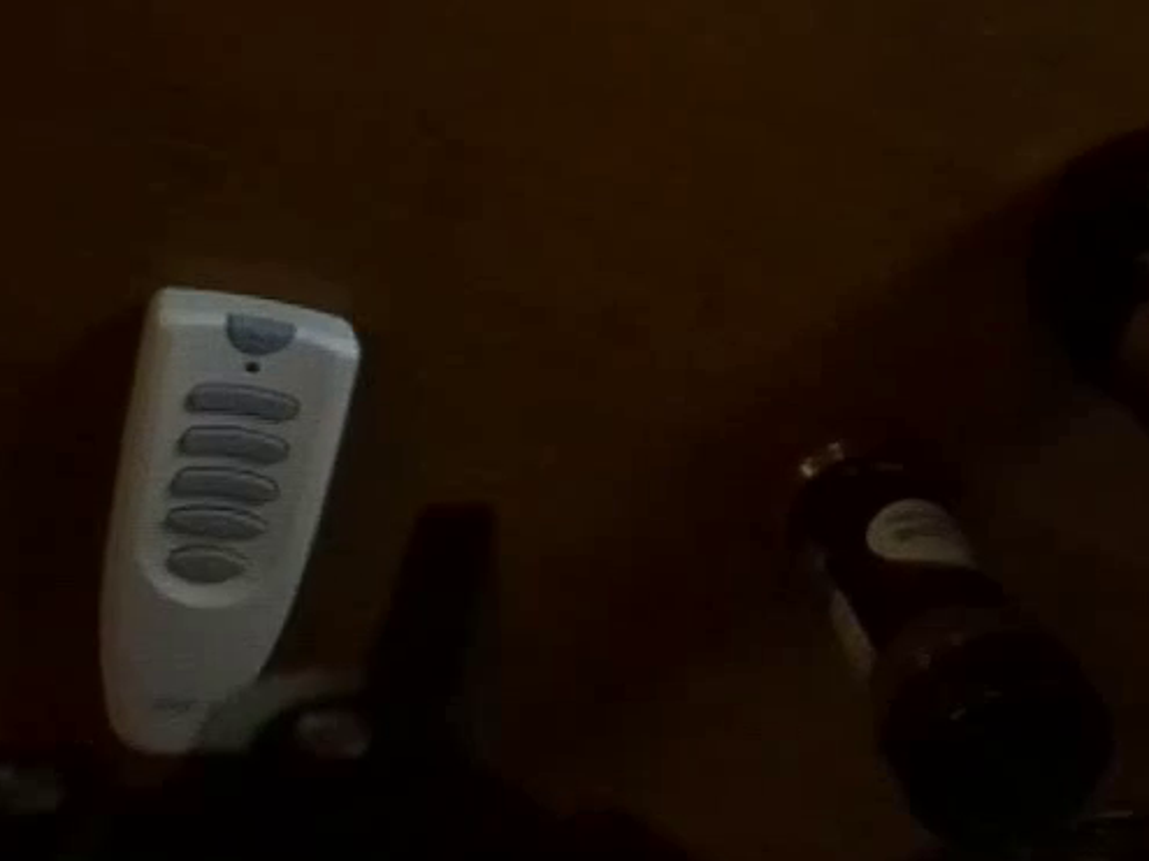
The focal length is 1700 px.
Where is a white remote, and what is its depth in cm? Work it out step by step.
Pixel: (247, 360)
Endpoints: (114, 509), (309, 544)
Span in the image = √((309 - 114)² + (544 - 509)²) = 198 px
Actual span ≈ 4.8 cm
Distance from the camera = focal length · actual span / span in the image = 1700 · 4.8 / 198 = 41.2 cm
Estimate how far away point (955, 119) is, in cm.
43.5
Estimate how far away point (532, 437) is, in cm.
45.4
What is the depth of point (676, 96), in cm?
41.4
